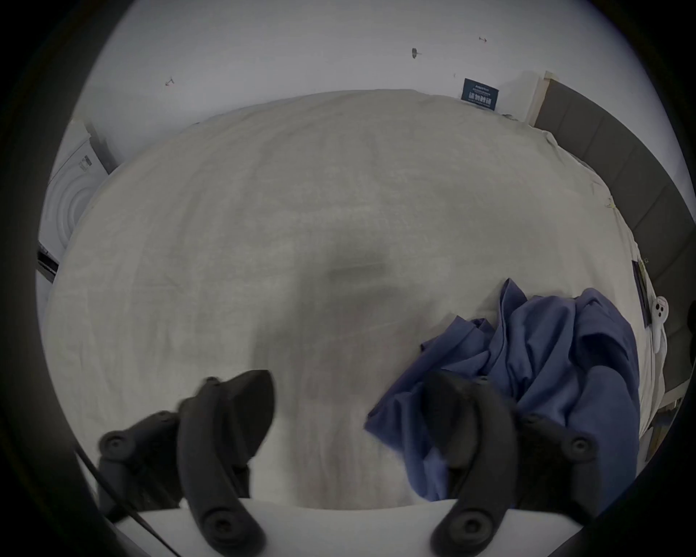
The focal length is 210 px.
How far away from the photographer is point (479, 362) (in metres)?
0.105

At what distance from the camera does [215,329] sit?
0.429ft

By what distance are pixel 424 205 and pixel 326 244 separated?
0.105 m

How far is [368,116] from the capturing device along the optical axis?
0.321 m

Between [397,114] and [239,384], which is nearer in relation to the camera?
[239,384]

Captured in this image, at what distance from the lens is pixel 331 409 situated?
0.109 metres

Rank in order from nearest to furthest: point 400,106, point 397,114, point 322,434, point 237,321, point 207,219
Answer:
point 322,434 < point 237,321 < point 207,219 < point 397,114 < point 400,106

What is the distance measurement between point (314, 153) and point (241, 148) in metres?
0.147

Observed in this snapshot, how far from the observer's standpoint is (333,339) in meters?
0.129

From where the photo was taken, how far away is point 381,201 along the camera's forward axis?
18.8cm

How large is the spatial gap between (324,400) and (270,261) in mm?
111

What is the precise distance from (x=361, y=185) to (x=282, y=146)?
0.525 feet

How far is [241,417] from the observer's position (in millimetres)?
67

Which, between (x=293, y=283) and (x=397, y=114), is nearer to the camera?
(x=293, y=283)

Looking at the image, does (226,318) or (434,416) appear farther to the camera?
(226,318)

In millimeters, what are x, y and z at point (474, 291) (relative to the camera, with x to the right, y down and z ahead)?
(100, 9, 143)

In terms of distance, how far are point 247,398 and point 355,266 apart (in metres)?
0.113

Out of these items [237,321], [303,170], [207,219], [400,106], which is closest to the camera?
[237,321]

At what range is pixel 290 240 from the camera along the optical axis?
0.547 feet

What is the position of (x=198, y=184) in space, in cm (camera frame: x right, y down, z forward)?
(-21.5, -13.6, 22.2)

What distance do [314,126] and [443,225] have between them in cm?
28.8

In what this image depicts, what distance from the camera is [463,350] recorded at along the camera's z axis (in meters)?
0.114

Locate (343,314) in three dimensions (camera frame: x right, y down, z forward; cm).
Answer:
(-0.3, 2.4, 13.7)
